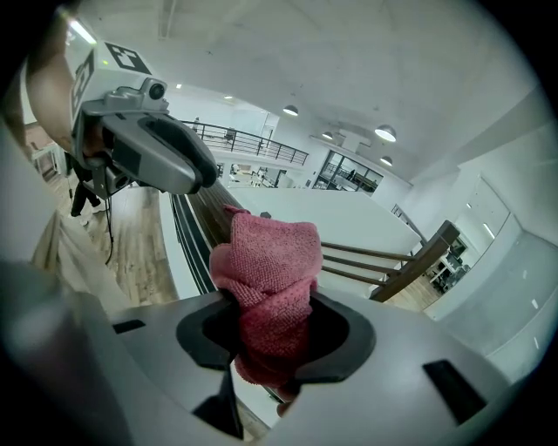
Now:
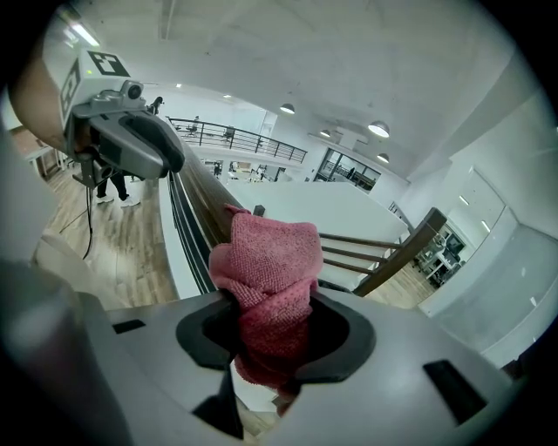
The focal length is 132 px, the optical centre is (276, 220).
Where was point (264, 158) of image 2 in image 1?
[265, 160]
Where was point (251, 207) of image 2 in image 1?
[255, 214]
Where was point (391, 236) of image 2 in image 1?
[403, 248]
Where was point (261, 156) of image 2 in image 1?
[263, 158]
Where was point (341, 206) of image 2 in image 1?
[353, 216]
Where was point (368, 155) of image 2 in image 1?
[371, 158]
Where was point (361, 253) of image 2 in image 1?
[372, 264]
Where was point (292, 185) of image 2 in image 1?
[297, 191]
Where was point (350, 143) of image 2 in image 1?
[353, 145]
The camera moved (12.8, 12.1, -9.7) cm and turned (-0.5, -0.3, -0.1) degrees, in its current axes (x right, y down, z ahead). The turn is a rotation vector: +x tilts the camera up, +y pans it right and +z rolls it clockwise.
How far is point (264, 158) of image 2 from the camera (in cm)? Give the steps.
Match in image 1: (265, 160)
Lens distortion: small
Corrected for the turn = (265, 160) rotated by (0.5, 0.3, 0.1) degrees = (266, 159)
Parallax in x = 266 − 264 = 2 px, too small to triangulate
Estimated depth ≈ 654.0 cm
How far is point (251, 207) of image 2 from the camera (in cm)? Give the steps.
Match in image 1: (255, 214)
Lens distortion: small
Corrected for the turn = (255, 214) rotated by (0.5, 0.3, 0.1) degrees = (256, 213)
Parallax in y = 213 − 207 = 6 px, too small to triangulate
Estimated depth ≈ 293.0 cm
